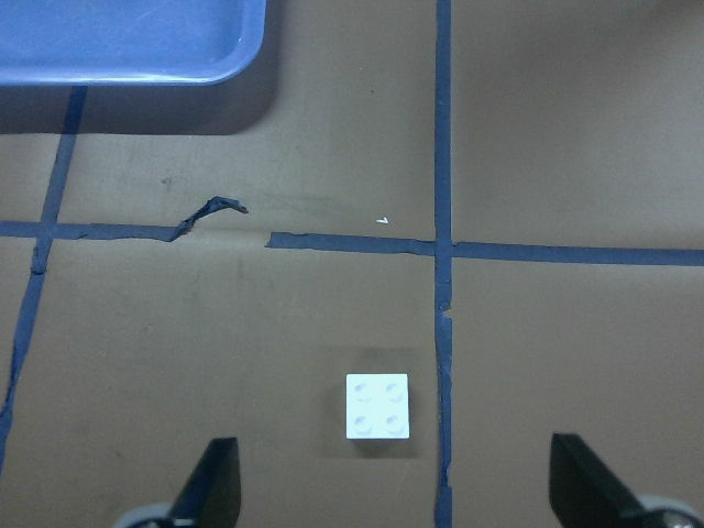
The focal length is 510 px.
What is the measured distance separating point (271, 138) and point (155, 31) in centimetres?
11.5

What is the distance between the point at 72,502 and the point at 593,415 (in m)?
0.28

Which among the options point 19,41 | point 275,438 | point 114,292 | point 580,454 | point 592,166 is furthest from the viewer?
point 19,41

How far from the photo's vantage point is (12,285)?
0.977 feet

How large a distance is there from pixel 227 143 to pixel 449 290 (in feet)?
0.54

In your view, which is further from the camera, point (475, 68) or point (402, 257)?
point (475, 68)

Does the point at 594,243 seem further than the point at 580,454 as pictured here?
Yes

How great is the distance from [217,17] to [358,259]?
19.7 centimetres

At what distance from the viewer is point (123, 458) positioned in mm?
271

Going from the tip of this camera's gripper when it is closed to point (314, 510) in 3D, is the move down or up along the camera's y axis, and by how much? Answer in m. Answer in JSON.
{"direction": "down", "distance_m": 0.070}

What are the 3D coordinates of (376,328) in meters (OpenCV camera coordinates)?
(0.013, 0.037, 0.291)

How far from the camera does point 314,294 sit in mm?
296

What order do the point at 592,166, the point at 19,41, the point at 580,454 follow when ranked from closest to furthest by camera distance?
1. the point at 580,454
2. the point at 592,166
3. the point at 19,41

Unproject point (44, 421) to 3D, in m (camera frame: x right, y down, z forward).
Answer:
(-0.168, 0.086, 0.277)

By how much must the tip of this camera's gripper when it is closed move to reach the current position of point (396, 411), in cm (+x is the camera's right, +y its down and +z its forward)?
(1.0, 1.7, 9.8)

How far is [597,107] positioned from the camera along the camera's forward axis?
1.081 feet

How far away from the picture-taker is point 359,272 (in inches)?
11.79

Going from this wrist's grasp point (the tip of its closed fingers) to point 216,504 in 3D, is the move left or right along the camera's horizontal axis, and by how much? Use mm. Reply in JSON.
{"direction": "left", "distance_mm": 45}

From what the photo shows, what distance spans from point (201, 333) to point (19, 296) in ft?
0.36

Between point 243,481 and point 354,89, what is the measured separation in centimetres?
24.4

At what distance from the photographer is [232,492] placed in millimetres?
139

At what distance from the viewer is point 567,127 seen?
32.6cm

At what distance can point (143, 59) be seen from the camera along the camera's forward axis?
0.34m

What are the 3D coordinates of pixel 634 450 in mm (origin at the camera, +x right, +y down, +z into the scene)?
(149, 100, 272)

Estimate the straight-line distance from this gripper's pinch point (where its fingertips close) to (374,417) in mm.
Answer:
99

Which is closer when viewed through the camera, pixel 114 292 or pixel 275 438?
pixel 275 438

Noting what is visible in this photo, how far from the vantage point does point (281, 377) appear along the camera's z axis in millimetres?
283
